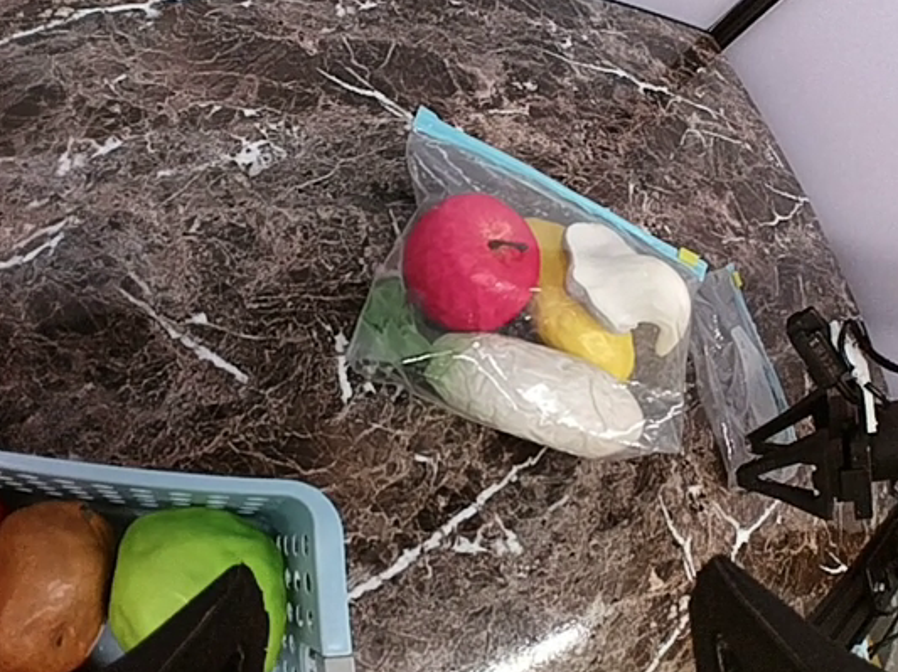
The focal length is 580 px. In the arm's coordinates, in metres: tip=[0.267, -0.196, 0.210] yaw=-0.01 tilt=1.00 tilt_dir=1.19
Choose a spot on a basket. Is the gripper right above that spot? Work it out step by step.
Basket: at (315, 664)
Going straight down, the gripper lands at: (321, 581)
Error right in the image ≈ 0.000 m
Error up in the image ≈ -0.033 m
Image right, in the arm's axes = (cos(yaw), sin(yaw)) = (cos(-0.01), sin(-0.01)) = (1.000, -0.010)
Image up, in the arm's axes = (-sin(yaw), cos(yaw)) = (0.010, 1.000)
Move = error right × image right + error up × image up = 0.000 × (1.000, -0.010) + (-0.033) × (0.010, 1.000) = (0.000, -0.033) m
Target = tip + move = (0.267, -0.196) + (0.000, -0.033) = (0.267, -0.229) m
Length of the move = √(0.000² + (-0.033)²) = 0.033 m
Lined up (within 0.02 m)? 0.033 ≥ 0.02, so no
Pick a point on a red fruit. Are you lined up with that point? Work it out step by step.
Red fruit: at (472, 256)
Going straight down, the gripper lands at: (321, 581)
Error right in the image ≈ 0.070 m
Error up in the image ≈ 0.159 m
Image right, in the arm's axes = (cos(yaw), sin(yaw)) = (cos(-0.01), sin(-0.01)) = (1.000, -0.010)
Image up, in the arm's axes = (-sin(yaw), cos(yaw)) = (0.010, 1.000)
Move = error right × image right + error up × image up = 0.070 × (1.000, -0.010) + 0.159 × (0.010, 1.000) = (0.072, 0.158) m
Target = tip + move = (0.267, -0.196) + (0.072, 0.158) = (0.339, -0.038) m
Length of the move = √(0.072² + 0.158²) = 0.174 m
Lined up (within 0.02 m)? 0.174 ≥ 0.02, so no
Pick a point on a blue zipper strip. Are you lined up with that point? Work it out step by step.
Blue zipper strip: at (427, 122)
Going straight down, the gripper lands at: (321, 581)
Error right in the image ≈ 0.051 m
Error up in the image ≈ 0.266 m
Image right, in the arm's axes = (cos(yaw), sin(yaw)) = (cos(-0.01), sin(-0.01)) = (1.000, -0.010)
Image up, in the arm's axes = (-sin(yaw), cos(yaw)) = (0.010, 1.000)
Move = error right × image right + error up × image up = 0.051 × (1.000, -0.010) + 0.266 × (0.010, 1.000) = (0.054, 0.265) m
Target = tip + move = (0.267, -0.196) + (0.054, 0.265) = (0.321, 0.069) m
Length of the move = √(0.054² + 0.265²) = 0.270 m
Lined up (within 0.02 m)? 0.270 ≥ 0.02, so no
